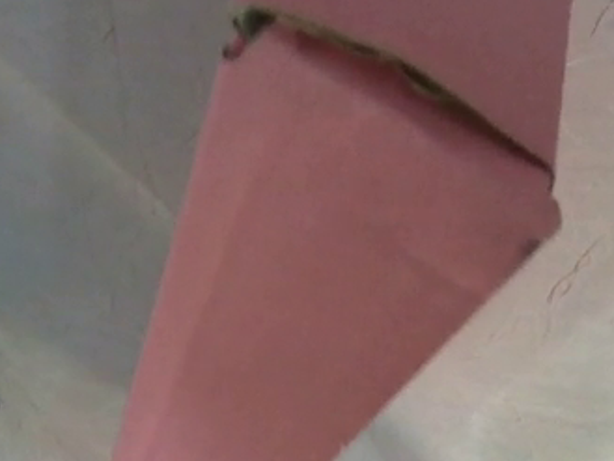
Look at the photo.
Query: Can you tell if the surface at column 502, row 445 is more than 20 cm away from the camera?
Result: Yep.
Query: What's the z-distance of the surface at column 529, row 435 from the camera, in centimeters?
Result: Around 30.5 cm.
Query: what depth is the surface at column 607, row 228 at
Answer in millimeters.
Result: It's about 218 mm away.
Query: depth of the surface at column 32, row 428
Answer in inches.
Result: The surface at column 32, row 428 sits about 19.0 in away.
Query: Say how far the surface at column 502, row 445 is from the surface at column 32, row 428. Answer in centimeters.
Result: They're about 32.2 cm apart.
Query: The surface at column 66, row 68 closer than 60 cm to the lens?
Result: Yep.
